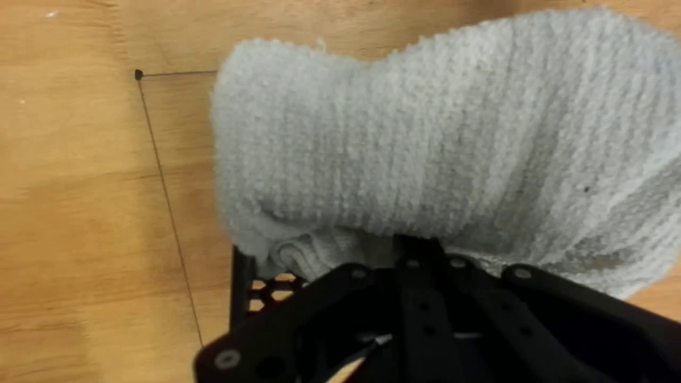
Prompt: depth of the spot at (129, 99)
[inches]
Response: The spot at (129, 99) sits about 9.4 inches away.

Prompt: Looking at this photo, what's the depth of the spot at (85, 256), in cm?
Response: Looks like 26.7 centimetres.

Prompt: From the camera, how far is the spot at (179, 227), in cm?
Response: I'd estimate 26.9 centimetres.

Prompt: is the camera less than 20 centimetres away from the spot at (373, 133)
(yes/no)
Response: Yes

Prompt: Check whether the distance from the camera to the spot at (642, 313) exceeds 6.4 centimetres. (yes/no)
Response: Yes

